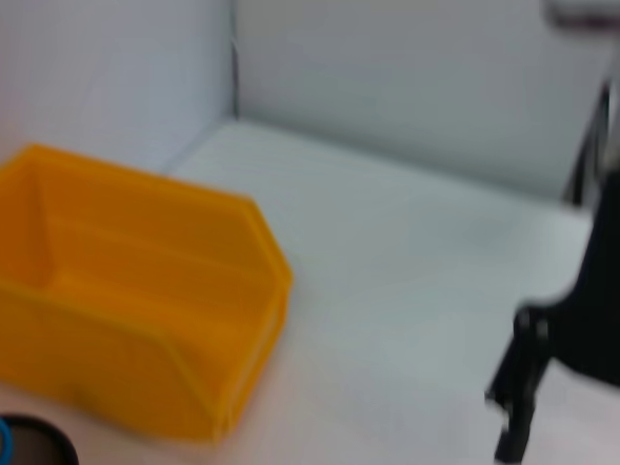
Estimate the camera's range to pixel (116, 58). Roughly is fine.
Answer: ~56cm.
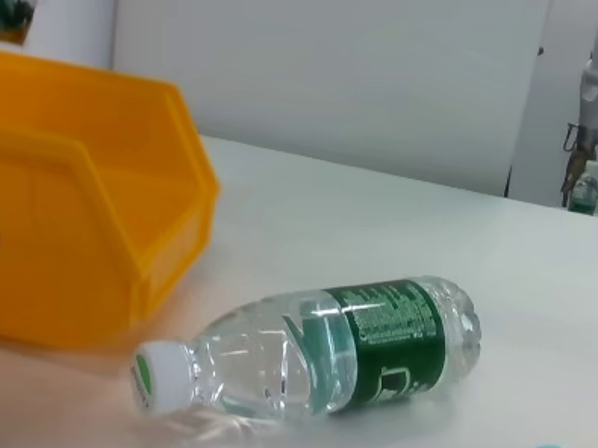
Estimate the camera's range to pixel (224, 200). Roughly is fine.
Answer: ~72cm.
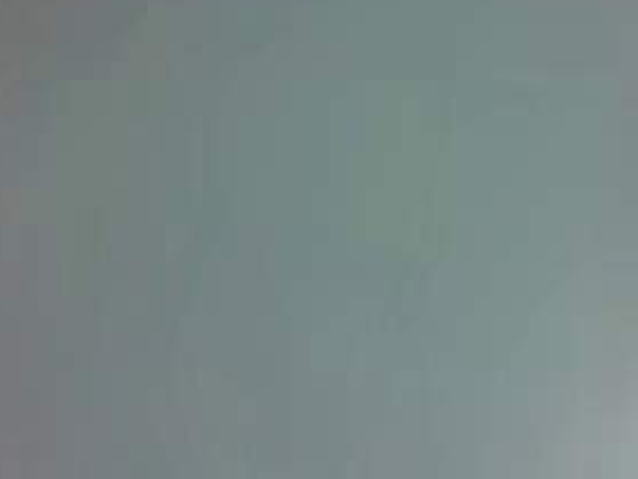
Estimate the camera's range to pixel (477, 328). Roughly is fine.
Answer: ~54cm.
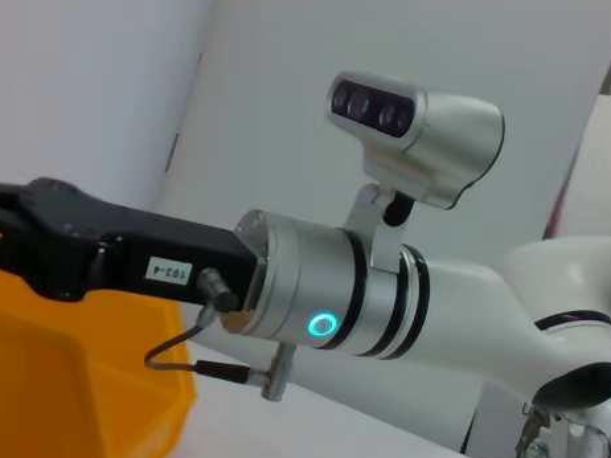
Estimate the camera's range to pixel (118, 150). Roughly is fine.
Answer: ~78cm.
